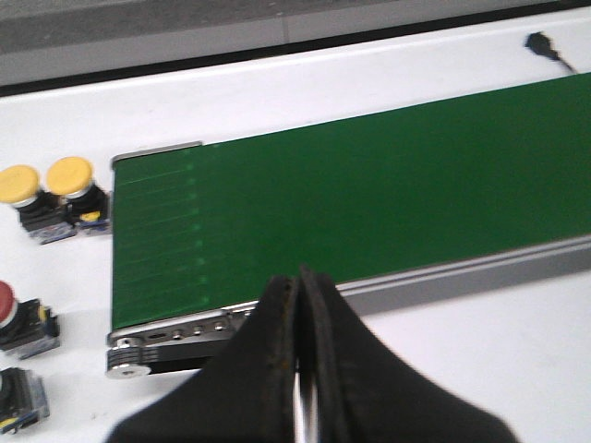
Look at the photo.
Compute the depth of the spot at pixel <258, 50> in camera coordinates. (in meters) Approximately 0.552 m.
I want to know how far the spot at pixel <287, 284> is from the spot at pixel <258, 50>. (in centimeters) approx 48.6 cm
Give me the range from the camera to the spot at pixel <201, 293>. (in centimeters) Maybe 31.5 cm.
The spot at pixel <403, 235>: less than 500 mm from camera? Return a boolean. true
